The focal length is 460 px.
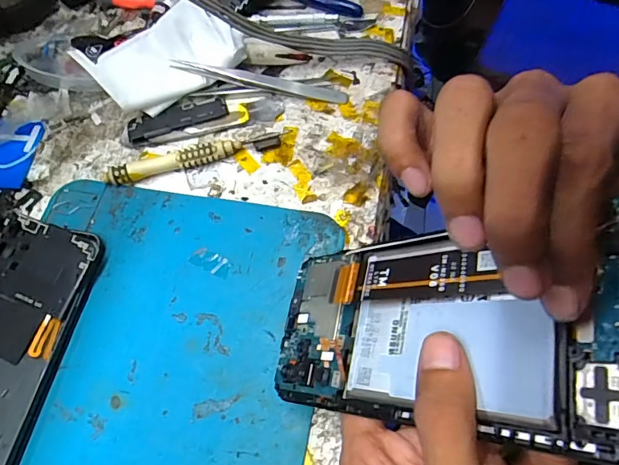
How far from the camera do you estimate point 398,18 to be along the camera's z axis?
36.5cm

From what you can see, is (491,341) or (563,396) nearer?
(563,396)

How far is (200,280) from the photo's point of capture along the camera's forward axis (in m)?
0.276

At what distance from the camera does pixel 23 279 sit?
0.901 feet

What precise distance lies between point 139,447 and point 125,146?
0.650 feet

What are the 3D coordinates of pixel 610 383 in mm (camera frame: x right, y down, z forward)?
(76, 38, 116)

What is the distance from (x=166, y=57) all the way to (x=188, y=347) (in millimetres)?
207

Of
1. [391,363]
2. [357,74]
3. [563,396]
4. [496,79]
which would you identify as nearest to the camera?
[563,396]

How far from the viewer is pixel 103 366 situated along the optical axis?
25.8cm

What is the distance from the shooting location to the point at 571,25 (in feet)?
2.850

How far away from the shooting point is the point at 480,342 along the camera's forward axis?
0.147 m

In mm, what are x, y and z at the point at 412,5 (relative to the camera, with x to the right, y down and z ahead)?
(86, -190, 378)

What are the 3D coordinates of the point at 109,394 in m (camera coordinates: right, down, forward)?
(-0.110, 0.089, 0.251)

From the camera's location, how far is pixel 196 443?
237 millimetres

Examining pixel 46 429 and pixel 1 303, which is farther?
pixel 1 303

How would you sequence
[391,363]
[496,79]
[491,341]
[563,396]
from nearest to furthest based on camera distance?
[563,396]
[491,341]
[391,363]
[496,79]

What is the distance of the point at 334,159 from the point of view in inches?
12.08

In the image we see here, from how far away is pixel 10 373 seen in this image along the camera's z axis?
255mm

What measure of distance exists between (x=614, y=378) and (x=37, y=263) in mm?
291

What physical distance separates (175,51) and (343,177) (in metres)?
0.155

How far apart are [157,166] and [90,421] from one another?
158mm

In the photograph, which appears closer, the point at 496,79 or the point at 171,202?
the point at 171,202

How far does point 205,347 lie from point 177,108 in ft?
0.577
